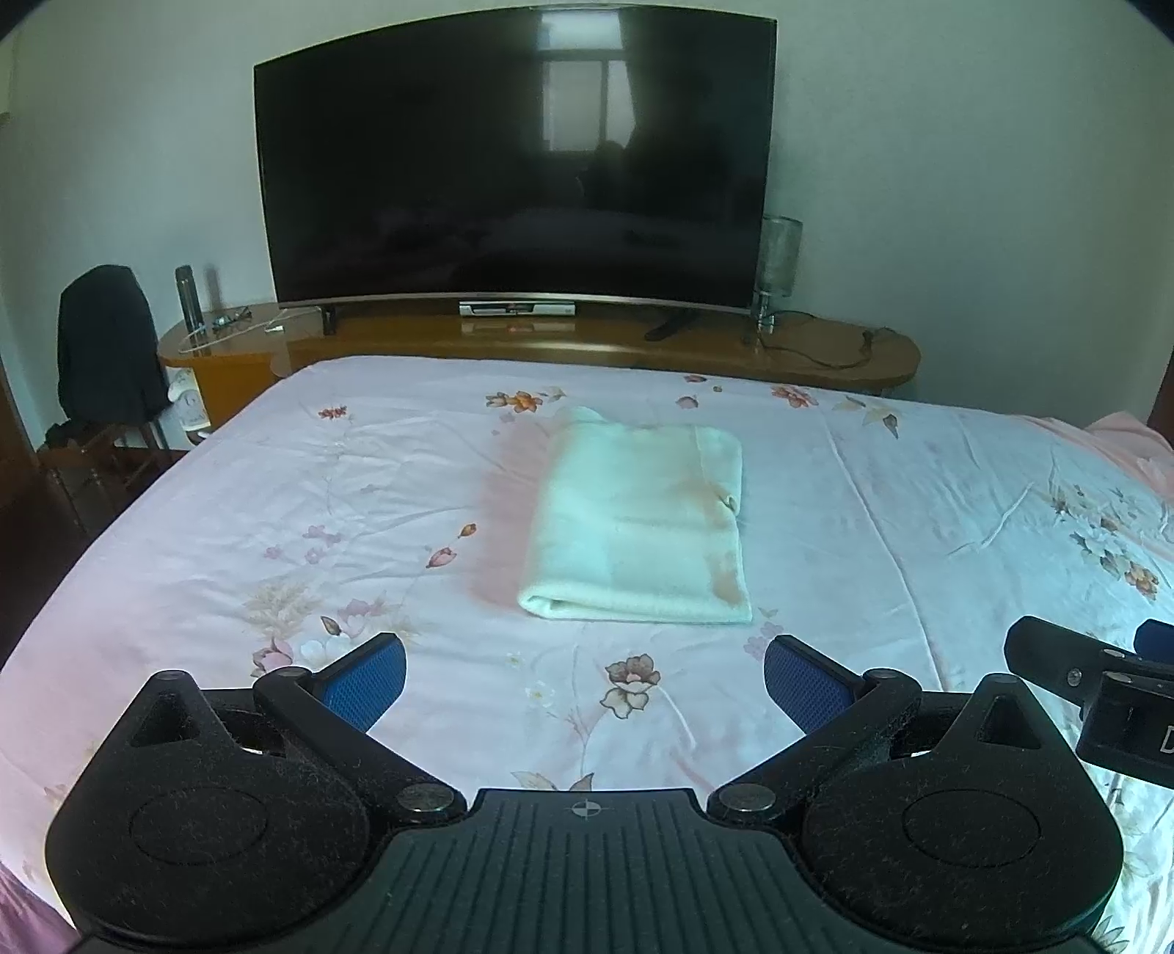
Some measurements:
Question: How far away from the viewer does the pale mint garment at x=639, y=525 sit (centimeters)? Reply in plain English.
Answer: The depth of the pale mint garment at x=639, y=525 is 47.0 cm.

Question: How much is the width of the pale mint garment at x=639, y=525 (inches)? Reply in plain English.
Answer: The real-world width of the pale mint garment at x=639, y=525 is close to 6.9 in.

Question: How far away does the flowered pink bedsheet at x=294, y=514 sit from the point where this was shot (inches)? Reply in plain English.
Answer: The flowered pink bedsheet at x=294, y=514 is at a depth of 19.4 in.

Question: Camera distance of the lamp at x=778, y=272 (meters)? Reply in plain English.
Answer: Relative to the camera, the lamp at x=778, y=272 sits at a depth of 1.185 m.

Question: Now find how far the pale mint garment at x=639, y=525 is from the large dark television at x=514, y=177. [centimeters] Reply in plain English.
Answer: The distance of the large dark television at x=514, y=177 from the pale mint garment at x=639, y=525 is about 91.9 cm.

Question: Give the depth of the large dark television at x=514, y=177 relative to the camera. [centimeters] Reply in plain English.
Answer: From the viewpoint of this photo, the large dark television at x=514, y=177 is 100.7 cm away.

